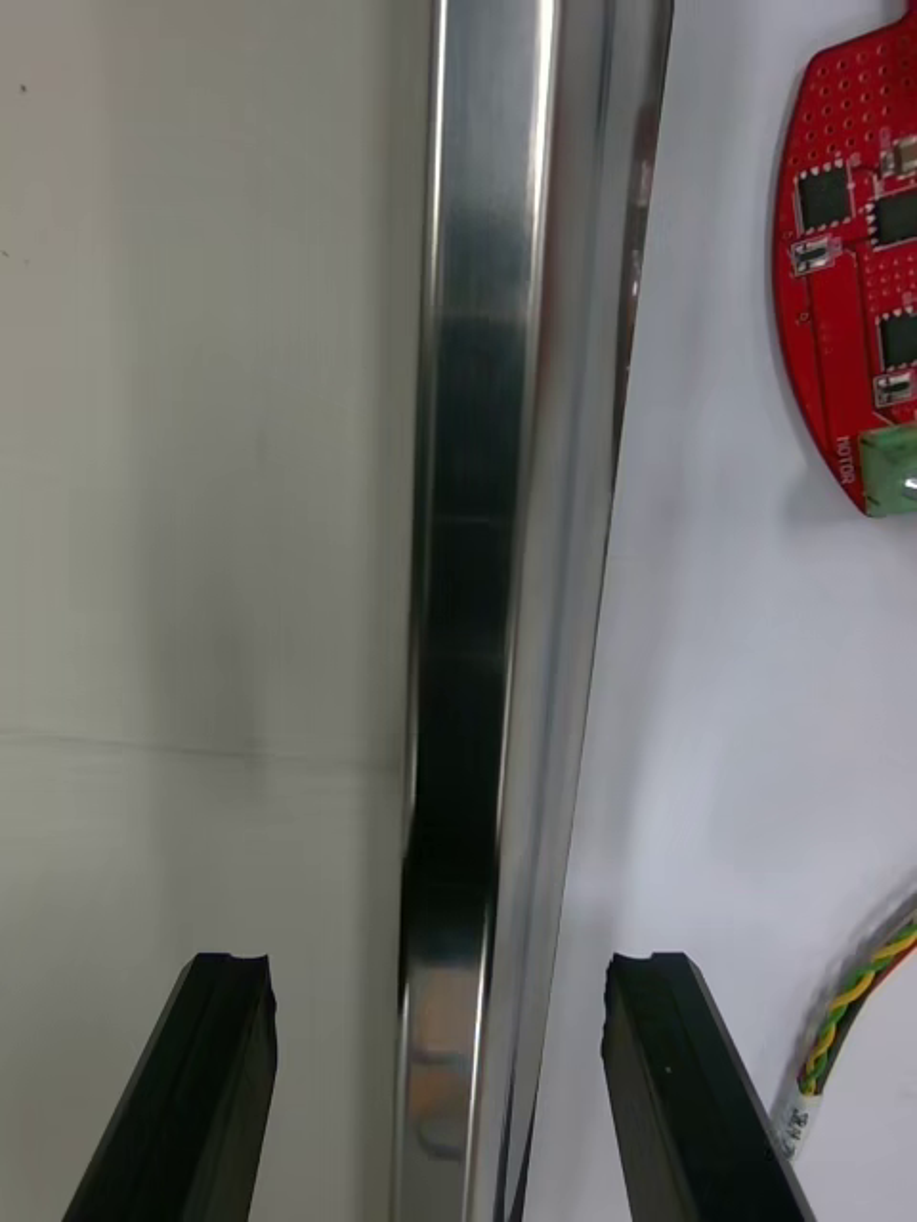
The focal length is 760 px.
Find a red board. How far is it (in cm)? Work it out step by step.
Pixel: (858, 191)
Opposite edges: (844, 42), (844, 493)
Span in pixels = 493 - 42 = 451 px
Real span ≈ 5.0 cm
Depth = focal length · real span / span in pixels = 760 · 5.0 / 451 = 8.4 cm
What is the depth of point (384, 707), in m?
0.115
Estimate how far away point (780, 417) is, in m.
0.096
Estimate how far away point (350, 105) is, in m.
0.091
